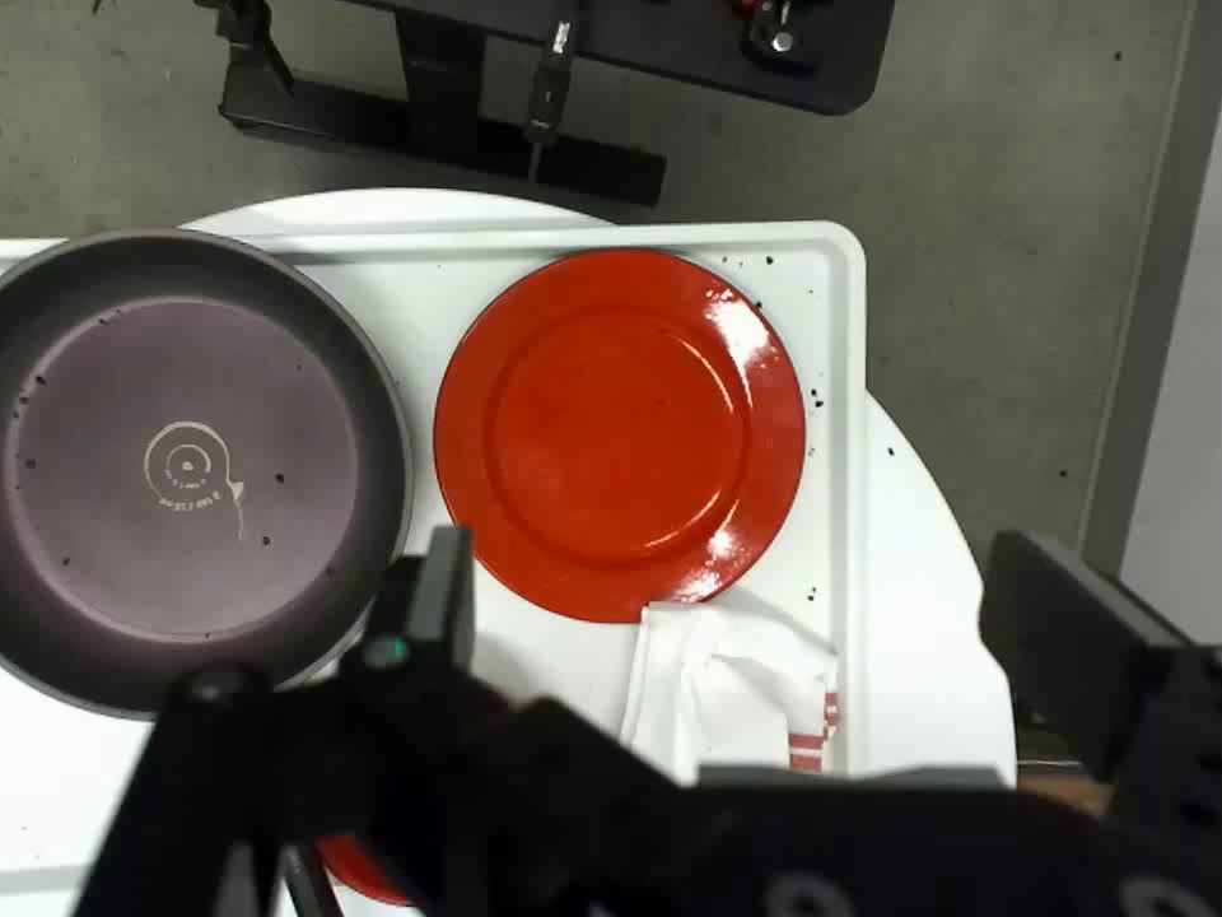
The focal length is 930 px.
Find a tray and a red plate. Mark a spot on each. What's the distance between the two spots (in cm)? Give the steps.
Tray: pixel (847, 510), depth ≈ 66.7 cm
Red plate: pixel (621, 434), depth ≈ 64.9 cm
Difference across the image ≈ 17.1 cm
Depth difference = 66.7 − 64.9 = 1.8 cm
Distance = √(difference across the image² + depth difference²) = √(17.1² + 1.8²) = 17.2 cm
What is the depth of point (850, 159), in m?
1.416
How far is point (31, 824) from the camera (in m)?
0.660
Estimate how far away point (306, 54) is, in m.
1.328
